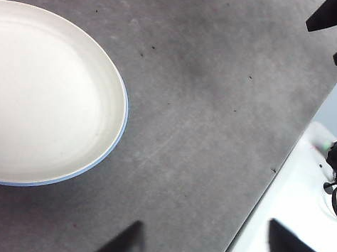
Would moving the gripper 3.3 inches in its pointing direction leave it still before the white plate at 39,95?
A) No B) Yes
B) Yes

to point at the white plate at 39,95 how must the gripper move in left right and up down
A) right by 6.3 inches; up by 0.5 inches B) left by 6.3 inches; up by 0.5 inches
B) left by 6.3 inches; up by 0.5 inches

